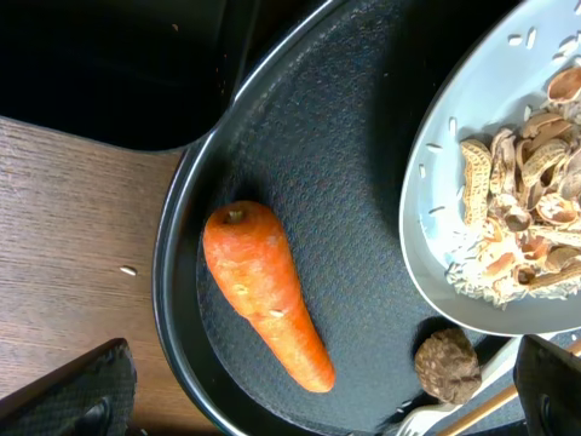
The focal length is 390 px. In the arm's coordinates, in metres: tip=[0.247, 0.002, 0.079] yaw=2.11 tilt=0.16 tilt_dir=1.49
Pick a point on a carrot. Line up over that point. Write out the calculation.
Carrot: pixel (269, 297)
Where the gripper would land: (299, 190)
Gap right in the picture ~ -0.015 m
Gap up in the picture ~ -0.031 m
Picture right, in the arm's axes = (cos(yaw), sin(yaw)) = (cos(2.11), sin(2.11)) = (-0.513, 0.858)
Picture up, in the arm's axes = (-sin(yaw), cos(yaw)) = (-0.858, -0.513)
Move = gap right * picture right + gap up * picture up = -0.015 * (-0.513, 0.858) + (-0.031) * (-0.858, -0.513) = (0.034, 0.003) m
Target = tip + move = (0.247, 0.002) + (0.034, 0.003) = (0.281, 0.005) m
Length of the move = sqrt(0.034**2 + 0.003**2) = 0.034 m
Lined up before moving (within 0.02 m)? 0.034 >= 0.02, so no
